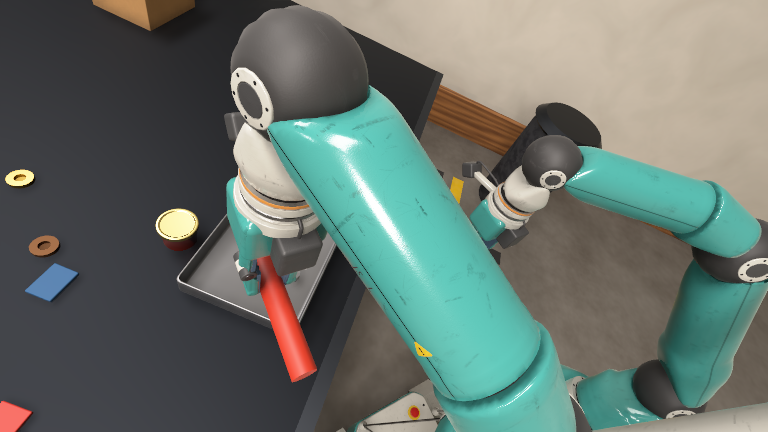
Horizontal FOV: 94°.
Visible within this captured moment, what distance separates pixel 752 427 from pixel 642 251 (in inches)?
107.31

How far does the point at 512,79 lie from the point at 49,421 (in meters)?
2.691

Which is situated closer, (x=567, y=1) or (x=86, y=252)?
(x=86, y=252)

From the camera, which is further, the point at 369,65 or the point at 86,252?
the point at 369,65

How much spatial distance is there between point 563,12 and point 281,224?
2.498 meters

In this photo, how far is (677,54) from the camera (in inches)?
83.43

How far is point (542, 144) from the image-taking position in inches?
17.82

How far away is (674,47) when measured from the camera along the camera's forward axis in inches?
82.63

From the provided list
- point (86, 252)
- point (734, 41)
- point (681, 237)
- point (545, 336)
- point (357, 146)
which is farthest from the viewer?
point (734, 41)

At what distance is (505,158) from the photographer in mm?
2219

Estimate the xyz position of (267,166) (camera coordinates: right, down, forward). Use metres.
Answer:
(-0.065, -0.028, 0.201)

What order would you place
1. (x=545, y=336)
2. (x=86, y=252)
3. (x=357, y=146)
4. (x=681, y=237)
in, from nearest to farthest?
(x=357, y=146), (x=545, y=336), (x=681, y=237), (x=86, y=252)

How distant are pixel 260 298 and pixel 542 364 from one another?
0.638 metres

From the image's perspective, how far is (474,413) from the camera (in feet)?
0.623

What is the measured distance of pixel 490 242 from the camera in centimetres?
66.0

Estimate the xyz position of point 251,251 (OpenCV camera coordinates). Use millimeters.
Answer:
(-99, 26, 269)

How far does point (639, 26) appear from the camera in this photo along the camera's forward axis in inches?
81.62

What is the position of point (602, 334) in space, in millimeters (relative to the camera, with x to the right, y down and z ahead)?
(1263, 685, 2088)

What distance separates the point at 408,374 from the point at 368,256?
5.172 ft

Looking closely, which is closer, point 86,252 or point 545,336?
point 545,336

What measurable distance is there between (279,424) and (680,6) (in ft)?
8.820

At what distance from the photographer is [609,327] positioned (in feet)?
7.009

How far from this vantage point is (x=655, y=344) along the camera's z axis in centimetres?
217.5
